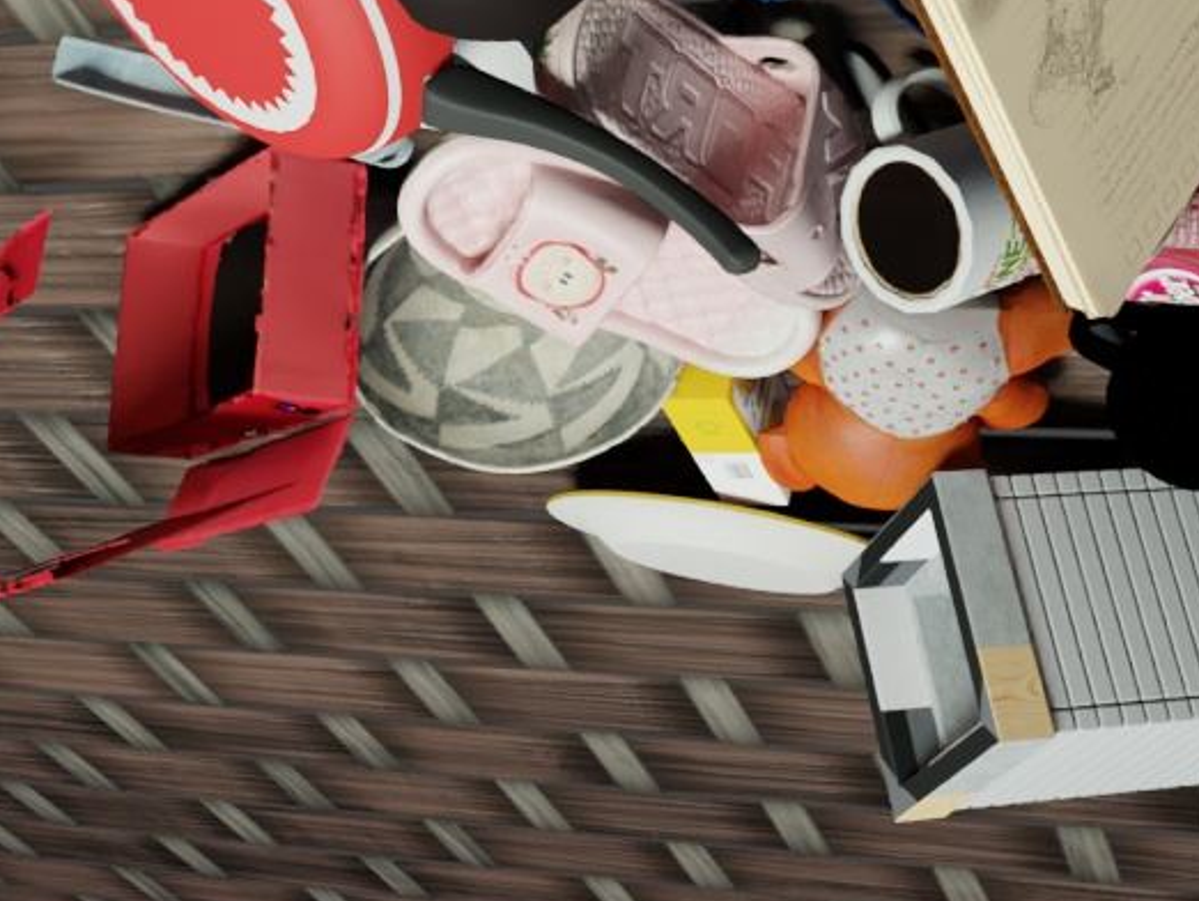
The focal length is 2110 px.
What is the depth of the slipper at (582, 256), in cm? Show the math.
Edges: (412, 168), (798, 362)
True size across the line of sight: about 20.6 cm
Apparent size = sqrt((798 - 412)^2 + (362 - 168)^2) = 432 px
Depth = focal length * true size / apparent size = 2110 * 20.6 / 432 = 100.6 cm
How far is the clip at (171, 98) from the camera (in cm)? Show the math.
Edges: (54, 57), (412, 155)
True size across the line of sight: about 17.4 cm
Apparent size = sqrt((412 - 54)^2 + (155 - 57)^2) = 371 px
Depth = focal length * true size / apparent size = 2110 * 17.4 / 371 = 99.0 cm
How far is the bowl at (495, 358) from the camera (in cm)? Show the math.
Edges: (363, 282), (657, 416)
True size across the line of sight: about 17.0 cm
Apparent size = sqrt((657 - 363)^2 + (416 - 282)^2) = 323 px
Depth = focal length * true size / apparent size = 2110 * 17.0 / 323 = 111.1 cm
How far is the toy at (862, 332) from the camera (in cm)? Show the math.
Edges: (765, 470), (1058, 297)
True size across the line of sight: about 18.0 cm
Apparent size = sqrt((1058 - 765)^2 + (470 - 297)^2) = 340 px
Depth = focal length * true size / apparent size = 2110 * 18.0 / 340 = 111.7 cm
